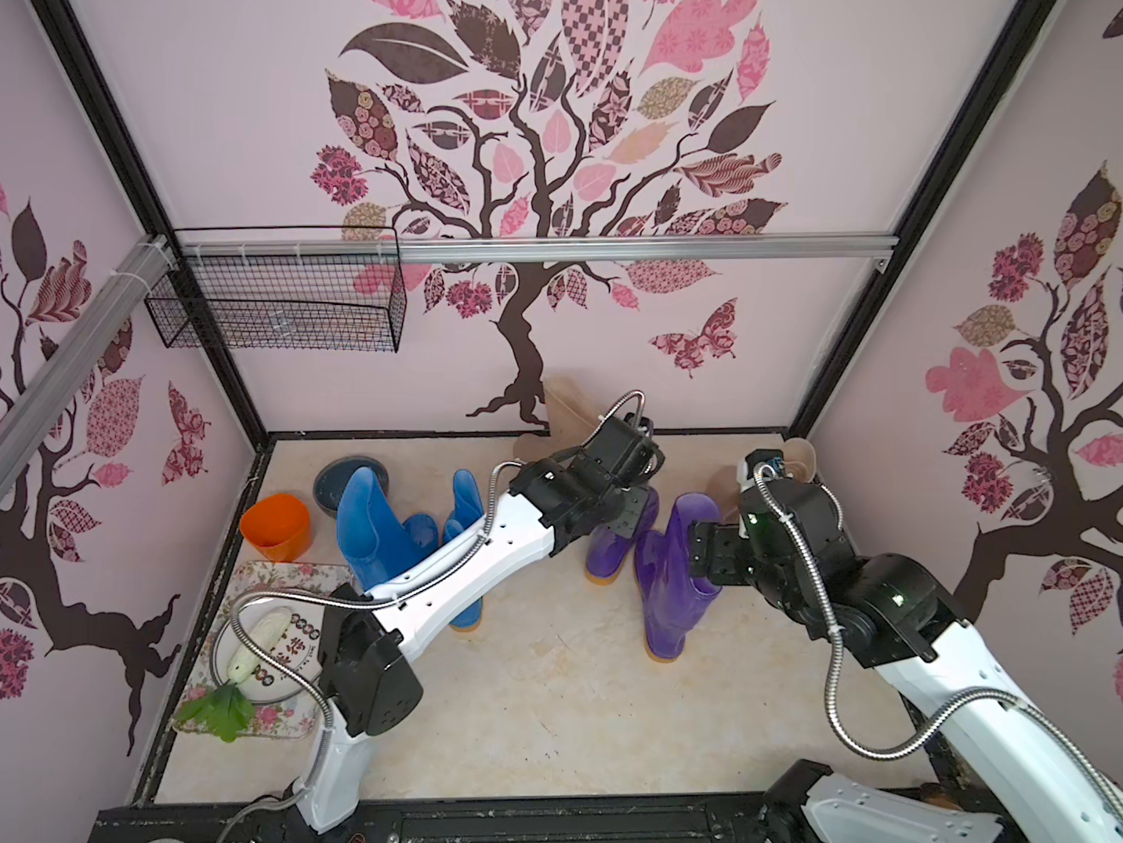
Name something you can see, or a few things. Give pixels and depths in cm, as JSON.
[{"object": "black base rail", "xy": [674, 833], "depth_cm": 76.8}, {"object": "diagonal aluminium rail", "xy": [92, 339], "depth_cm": 72.5}, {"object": "black wire basket", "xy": [323, 305], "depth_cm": 81.5}, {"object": "grey blue ceramic bowl", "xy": [327, 481], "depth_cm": 107.7}, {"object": "horizontal aluminium rail", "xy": [245, 251], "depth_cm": 92.5}]
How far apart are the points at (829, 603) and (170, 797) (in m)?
0.873
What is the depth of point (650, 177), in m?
0.879
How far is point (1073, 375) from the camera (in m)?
0.676
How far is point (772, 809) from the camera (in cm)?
67.1
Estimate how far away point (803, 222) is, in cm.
93.7
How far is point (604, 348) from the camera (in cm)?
113.3
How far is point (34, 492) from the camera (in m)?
0.676
